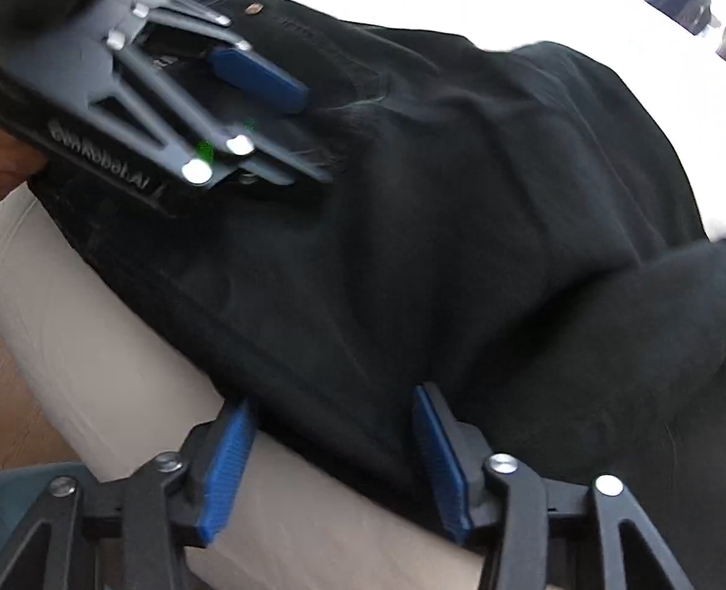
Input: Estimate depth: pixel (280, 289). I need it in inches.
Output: 5.4 inches
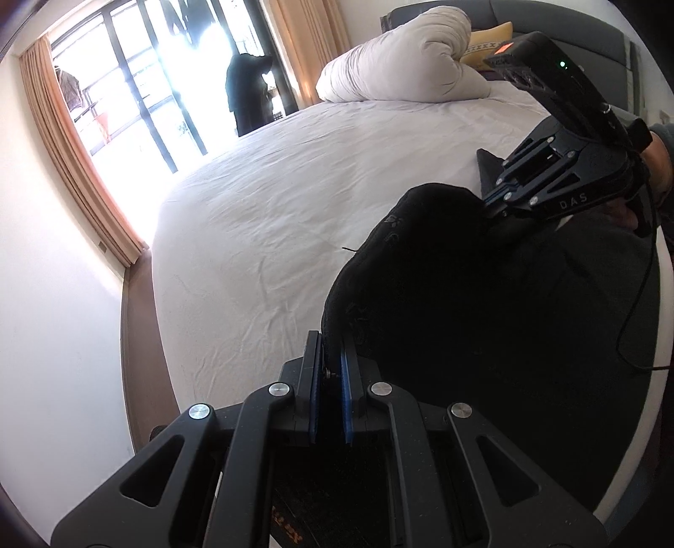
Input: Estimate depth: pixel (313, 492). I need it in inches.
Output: 4.1 inches
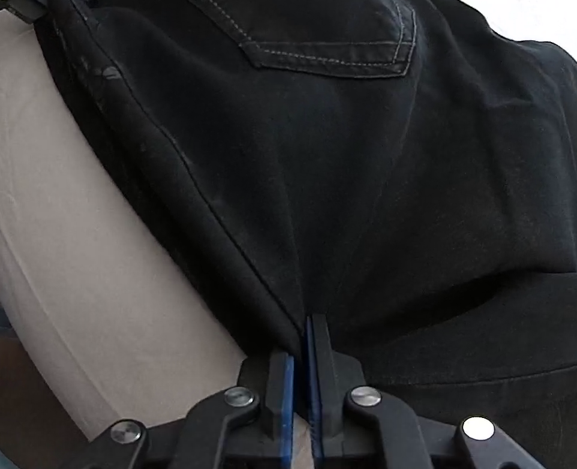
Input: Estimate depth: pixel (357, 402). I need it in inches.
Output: 3.1 inches
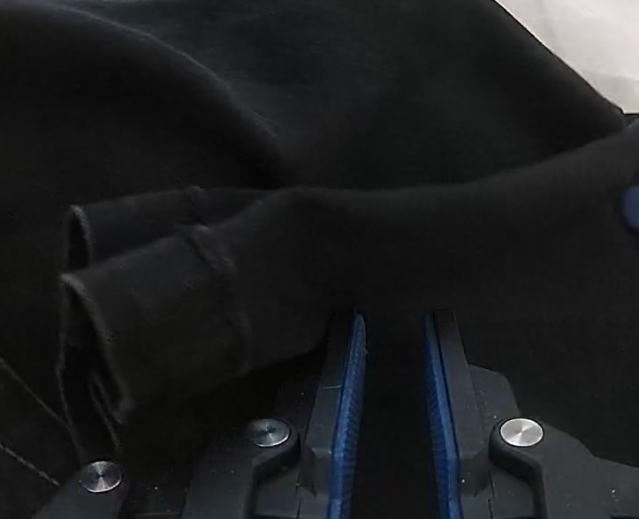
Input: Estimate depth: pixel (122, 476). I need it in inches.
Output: 2.9 inches
